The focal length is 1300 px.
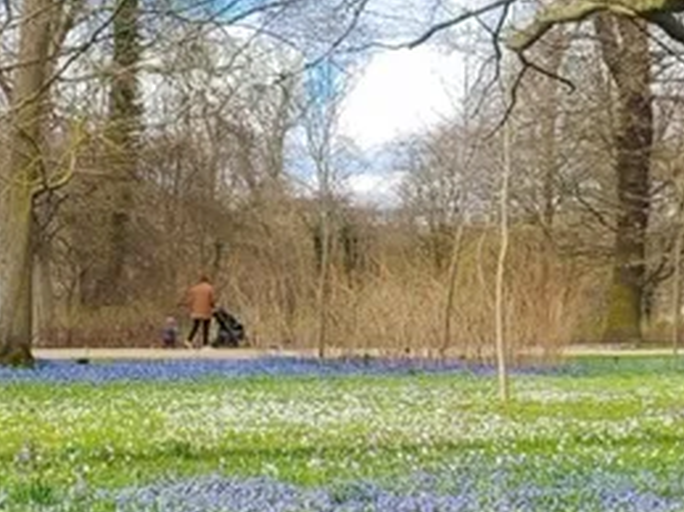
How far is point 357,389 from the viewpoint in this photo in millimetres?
19257

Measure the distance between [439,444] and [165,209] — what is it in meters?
31.2

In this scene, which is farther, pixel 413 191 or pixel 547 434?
pixel 413 191

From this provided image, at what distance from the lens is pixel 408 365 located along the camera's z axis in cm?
2550

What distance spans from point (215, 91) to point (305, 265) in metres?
14.1

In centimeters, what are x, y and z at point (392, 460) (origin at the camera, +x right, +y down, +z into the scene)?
(39, 160, 1015)

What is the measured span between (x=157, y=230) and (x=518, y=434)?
30.0 meters

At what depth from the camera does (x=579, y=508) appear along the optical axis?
743 cm

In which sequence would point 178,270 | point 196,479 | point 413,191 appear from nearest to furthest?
1. point 196,479
2. point 178,270
3. point 413,191

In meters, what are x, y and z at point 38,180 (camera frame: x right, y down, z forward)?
(-5.43, -1.34, 23.05)

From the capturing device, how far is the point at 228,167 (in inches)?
1752

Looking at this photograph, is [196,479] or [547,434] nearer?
[196,479]

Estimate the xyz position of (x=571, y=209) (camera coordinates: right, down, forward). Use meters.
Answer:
(8.33, -1.67, 47.83)

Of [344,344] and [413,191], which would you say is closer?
[344,344]

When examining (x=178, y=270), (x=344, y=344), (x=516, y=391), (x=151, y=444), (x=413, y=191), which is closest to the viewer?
(x=151, y=444)

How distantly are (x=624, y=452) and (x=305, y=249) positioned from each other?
2063cm

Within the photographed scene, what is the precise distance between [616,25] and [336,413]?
72.4 ft

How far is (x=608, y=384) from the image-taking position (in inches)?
864

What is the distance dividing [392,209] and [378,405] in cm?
3528

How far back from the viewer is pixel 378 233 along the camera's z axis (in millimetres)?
42721

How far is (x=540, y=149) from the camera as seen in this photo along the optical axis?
43057mm

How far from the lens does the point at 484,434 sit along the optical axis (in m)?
12.9

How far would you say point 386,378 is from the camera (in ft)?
73.0
